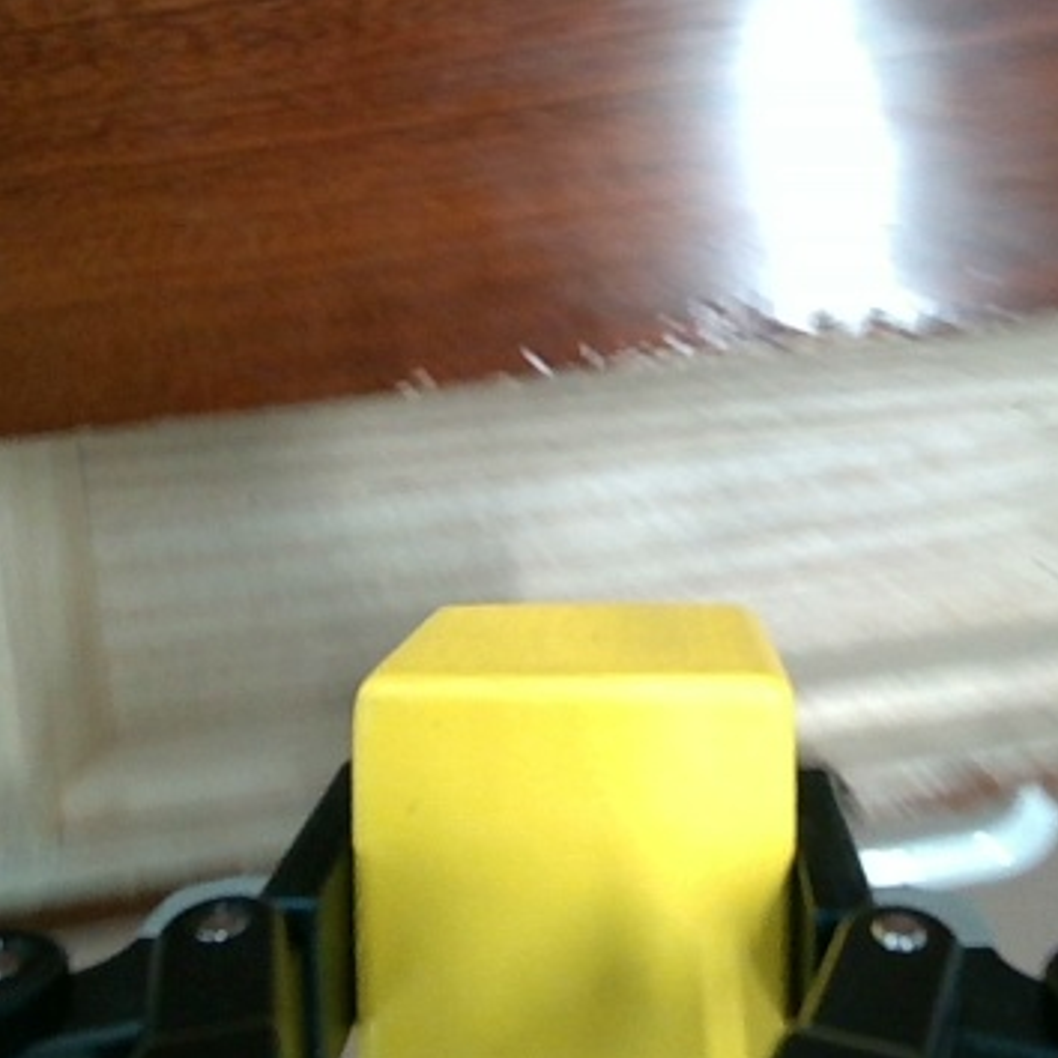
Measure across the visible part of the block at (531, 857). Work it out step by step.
True size: about 4.8 cm
Opposite edges: (357, 857), (790, 857)
Size in the image = 790 - 357 = 433 px
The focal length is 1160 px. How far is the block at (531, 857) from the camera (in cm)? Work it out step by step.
Distance from the camera = focal length * true size / size in the image = 1160 * 4.8 / 433 = 12.9 cm
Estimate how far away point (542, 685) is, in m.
0.130
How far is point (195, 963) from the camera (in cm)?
10.9
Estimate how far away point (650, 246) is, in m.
0.207
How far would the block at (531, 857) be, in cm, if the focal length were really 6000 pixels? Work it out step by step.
Distance from the camera = focal length * true size / size in the image = 6000 * 4.8 / 433 = 66.5 cm
